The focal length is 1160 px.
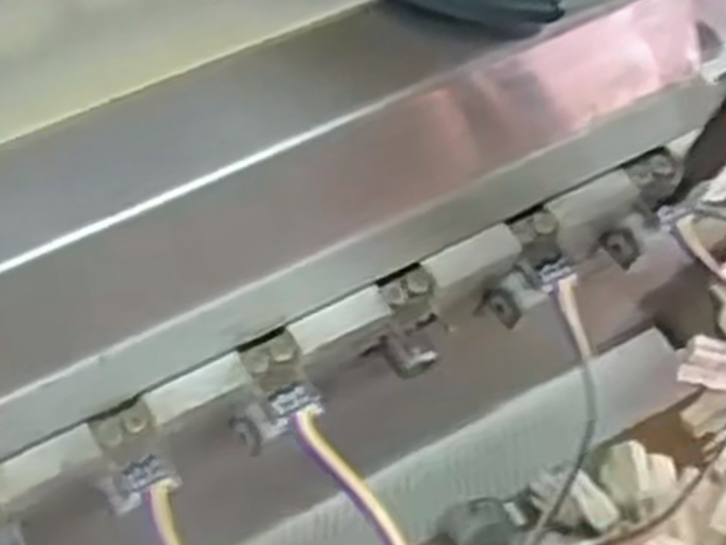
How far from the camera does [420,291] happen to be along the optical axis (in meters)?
0.33

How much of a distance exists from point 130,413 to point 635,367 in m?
0.30

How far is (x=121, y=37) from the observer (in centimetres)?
32.7

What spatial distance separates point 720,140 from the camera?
34.4 cm

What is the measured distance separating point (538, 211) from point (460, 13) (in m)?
0.06

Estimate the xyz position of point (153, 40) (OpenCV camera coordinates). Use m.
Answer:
(-0.060, -0.066, 0.328)

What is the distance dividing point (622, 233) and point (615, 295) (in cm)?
15.5

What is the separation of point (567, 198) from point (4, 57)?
170 mm

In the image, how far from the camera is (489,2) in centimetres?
35.0

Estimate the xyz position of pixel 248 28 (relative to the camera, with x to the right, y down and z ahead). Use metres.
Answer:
(-0.033, -0.070, 0.336)

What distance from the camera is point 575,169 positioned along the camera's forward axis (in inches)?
14.37

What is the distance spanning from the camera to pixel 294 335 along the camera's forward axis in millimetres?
316

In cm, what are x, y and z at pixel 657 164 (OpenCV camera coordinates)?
(8.7, -3.2, 36.9)

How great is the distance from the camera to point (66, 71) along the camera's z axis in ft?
1.05

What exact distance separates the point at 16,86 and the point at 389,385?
254mm

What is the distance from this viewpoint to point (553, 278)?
1.157 feet

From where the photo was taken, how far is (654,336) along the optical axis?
535 millimetres
